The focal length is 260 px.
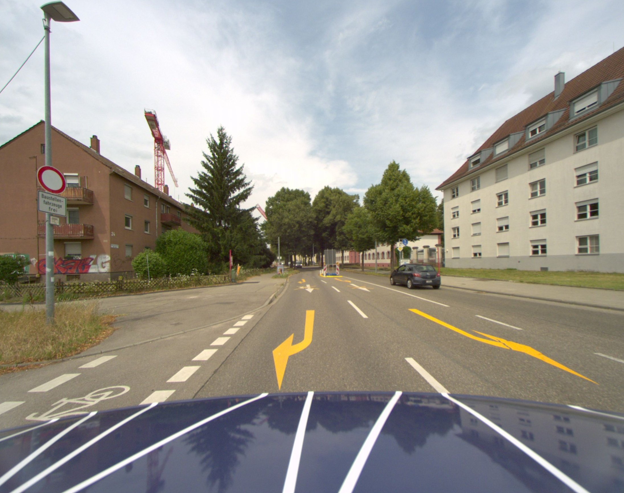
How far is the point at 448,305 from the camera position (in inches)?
369

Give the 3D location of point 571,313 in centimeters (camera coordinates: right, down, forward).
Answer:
(809, 210, 800)

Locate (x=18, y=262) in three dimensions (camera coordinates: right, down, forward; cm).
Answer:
(-1890, 107, 1663)

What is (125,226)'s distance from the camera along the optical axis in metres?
23.4

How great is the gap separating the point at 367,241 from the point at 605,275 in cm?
2077

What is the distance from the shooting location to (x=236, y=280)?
19835 mm

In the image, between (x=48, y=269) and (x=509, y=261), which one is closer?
(x=48, y=269)

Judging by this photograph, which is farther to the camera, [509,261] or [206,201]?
[206,201]

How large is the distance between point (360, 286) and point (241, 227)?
64.8 ft

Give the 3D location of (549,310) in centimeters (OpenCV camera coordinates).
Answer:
(792, 214, 857)

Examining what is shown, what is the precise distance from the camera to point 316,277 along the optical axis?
1055 inches

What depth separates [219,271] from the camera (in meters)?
29.7

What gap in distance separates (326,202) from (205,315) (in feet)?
156

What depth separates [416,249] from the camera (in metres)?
45.8

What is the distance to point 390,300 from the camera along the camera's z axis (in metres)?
10.8

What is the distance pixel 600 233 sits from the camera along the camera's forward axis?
19224 millimetres

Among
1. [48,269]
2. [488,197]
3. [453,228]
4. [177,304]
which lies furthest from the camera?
[453,228]

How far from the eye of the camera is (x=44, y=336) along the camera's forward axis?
16.9 ft

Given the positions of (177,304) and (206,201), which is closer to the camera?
(177,304)

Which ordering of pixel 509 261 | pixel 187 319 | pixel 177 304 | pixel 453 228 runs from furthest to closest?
pixel 453 228
pixel 509 261
pixel 177 304
pixel 187 319

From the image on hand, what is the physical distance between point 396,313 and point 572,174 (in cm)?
2403

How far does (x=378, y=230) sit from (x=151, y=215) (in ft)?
79.0

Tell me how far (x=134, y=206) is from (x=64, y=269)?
25.6ft
